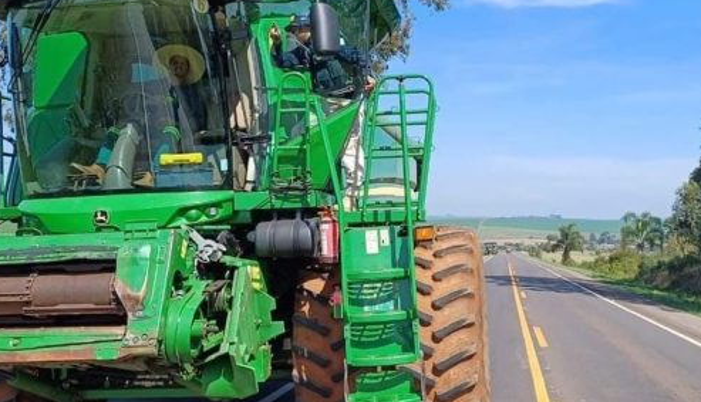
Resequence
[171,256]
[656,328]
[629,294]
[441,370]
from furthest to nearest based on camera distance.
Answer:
[629,294] > [656,328] > [441,370] > [171,256]

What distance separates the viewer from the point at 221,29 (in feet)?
19.0

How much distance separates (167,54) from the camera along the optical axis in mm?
5788

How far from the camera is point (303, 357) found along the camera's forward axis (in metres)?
6.00

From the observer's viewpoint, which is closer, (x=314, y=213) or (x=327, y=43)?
(x=327, y=43)

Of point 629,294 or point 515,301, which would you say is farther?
point 629,294

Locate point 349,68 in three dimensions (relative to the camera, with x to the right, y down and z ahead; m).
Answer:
(-0.01, -1.23, 7.87)

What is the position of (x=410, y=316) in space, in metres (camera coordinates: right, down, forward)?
(0.40, 0.76, 5.66)

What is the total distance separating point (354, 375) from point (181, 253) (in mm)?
1559

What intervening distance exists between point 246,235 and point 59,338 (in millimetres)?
1715

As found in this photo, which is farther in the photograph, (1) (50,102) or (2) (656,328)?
(2) (656,328)

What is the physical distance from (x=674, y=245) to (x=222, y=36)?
79.2m

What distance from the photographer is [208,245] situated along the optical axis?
17.9 feet

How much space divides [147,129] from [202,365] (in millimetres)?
1740

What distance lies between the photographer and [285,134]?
20.8 ft

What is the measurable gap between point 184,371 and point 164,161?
154 cm

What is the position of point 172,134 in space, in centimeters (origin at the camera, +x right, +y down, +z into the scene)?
(-122, -46, 585)

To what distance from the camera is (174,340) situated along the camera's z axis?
15.3 feet

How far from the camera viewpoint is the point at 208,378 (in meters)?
5.13

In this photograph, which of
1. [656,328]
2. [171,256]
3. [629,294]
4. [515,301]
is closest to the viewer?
[171,256]

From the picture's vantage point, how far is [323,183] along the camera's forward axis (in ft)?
21.4

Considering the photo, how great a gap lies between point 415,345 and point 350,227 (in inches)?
37.9

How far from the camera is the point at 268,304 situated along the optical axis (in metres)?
5.85
